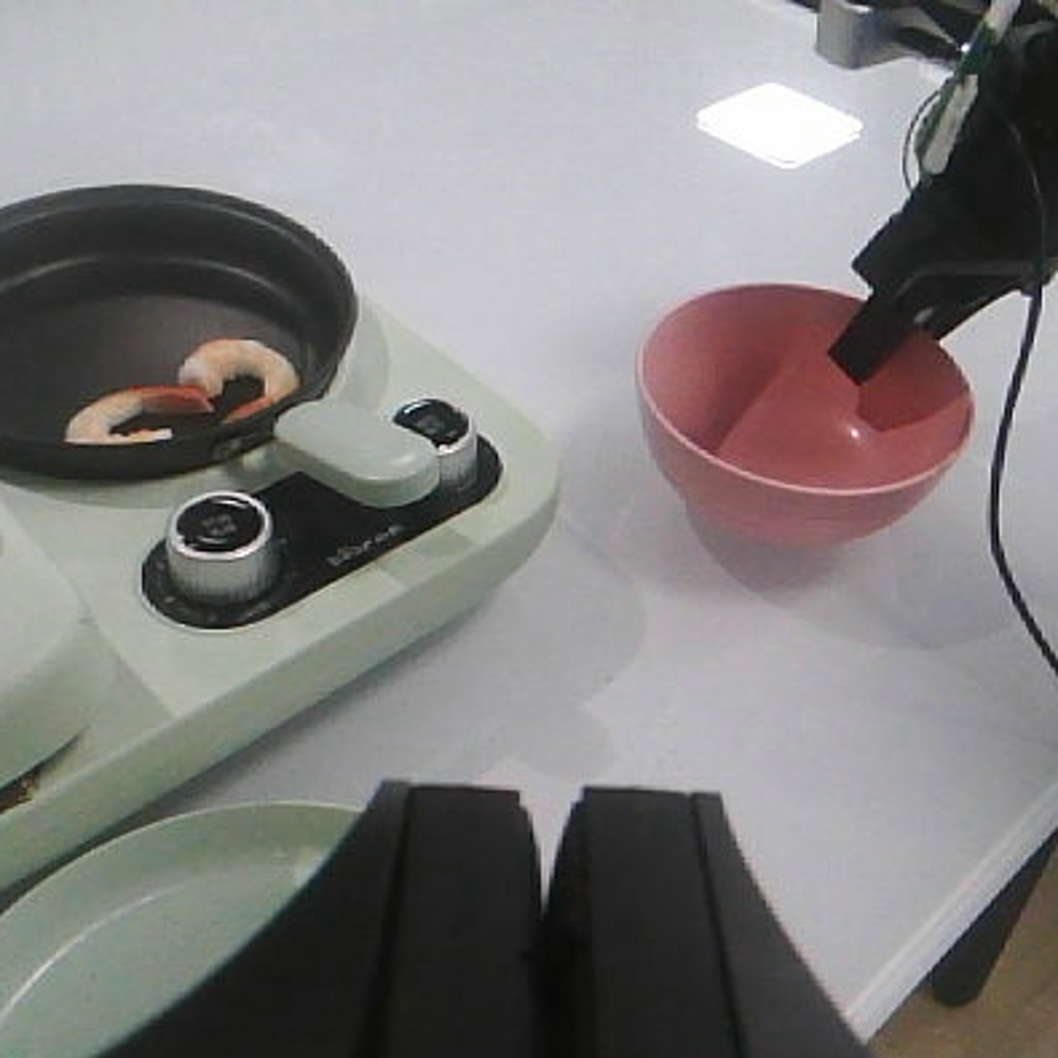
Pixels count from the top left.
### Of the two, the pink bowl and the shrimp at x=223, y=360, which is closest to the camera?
The shrimp

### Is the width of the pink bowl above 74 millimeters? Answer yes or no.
Yes

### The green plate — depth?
391 millimeters

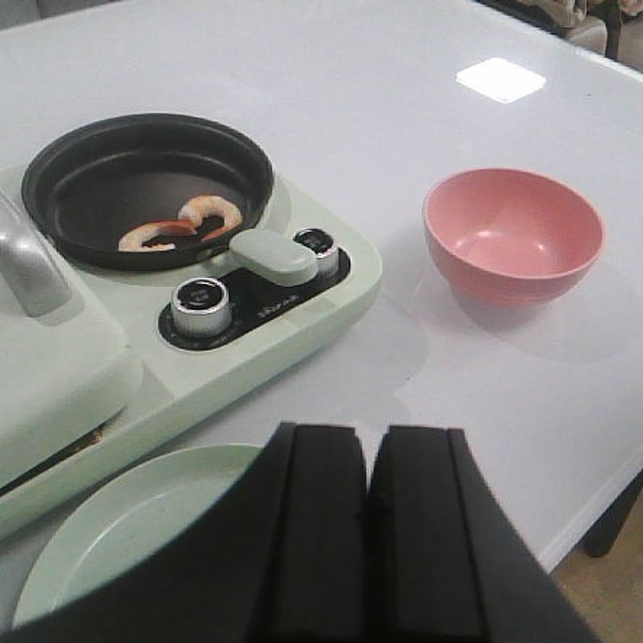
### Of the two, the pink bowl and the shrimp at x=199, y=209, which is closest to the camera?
The shrimp

